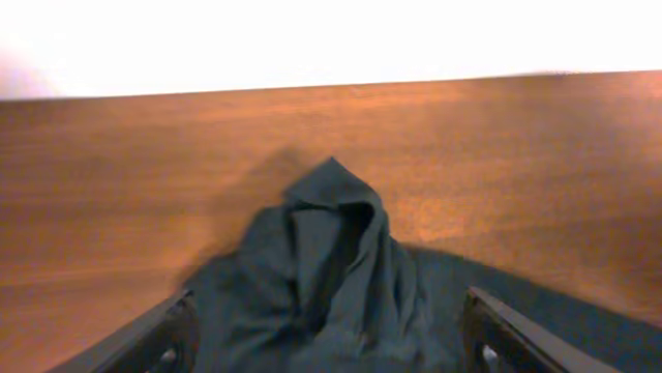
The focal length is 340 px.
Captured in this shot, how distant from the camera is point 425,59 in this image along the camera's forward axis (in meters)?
0.288

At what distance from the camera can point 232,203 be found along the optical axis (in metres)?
0.246

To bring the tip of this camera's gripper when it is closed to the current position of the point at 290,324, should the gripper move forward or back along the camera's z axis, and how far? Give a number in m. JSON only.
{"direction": "forward", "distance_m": 0.117}

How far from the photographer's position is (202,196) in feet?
0.810

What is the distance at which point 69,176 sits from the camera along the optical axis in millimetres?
245

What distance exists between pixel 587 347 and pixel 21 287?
14.65 inches

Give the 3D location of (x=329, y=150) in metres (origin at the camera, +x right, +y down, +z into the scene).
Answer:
(-0.002, -0.029, 0.270)

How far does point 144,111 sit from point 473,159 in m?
0.273

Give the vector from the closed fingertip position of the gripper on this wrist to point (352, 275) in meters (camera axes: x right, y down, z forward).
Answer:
(0.014, 0.021, 0.114)

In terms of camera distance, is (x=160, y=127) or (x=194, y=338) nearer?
(x=194, y=338)

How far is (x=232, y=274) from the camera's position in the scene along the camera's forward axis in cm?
22.3

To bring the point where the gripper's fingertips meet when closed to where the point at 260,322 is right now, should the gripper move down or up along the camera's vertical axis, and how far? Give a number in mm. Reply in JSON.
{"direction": "down", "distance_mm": 52}

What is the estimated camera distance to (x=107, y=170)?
0.820 ft

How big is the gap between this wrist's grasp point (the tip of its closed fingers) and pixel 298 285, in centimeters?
11.8

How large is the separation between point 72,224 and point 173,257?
76mm

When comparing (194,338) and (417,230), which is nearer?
(194,338)

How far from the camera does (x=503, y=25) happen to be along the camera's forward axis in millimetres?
263

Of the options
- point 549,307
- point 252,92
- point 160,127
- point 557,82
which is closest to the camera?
point 549,307

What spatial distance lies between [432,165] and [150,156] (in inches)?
8.72

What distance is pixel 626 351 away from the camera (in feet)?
0.730

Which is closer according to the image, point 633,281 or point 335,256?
point 335,256

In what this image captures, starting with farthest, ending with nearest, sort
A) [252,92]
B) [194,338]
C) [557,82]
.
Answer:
[557,82] > [252,92] > [194,338]

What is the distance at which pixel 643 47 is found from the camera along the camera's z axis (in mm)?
310

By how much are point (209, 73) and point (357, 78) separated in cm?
12.4

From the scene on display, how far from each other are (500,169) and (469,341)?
0.714 feet

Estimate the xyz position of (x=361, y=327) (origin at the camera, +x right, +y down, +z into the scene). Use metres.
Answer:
(0.019, 0.090, 0.214)

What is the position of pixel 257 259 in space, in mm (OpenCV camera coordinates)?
(-48, 46, 215)
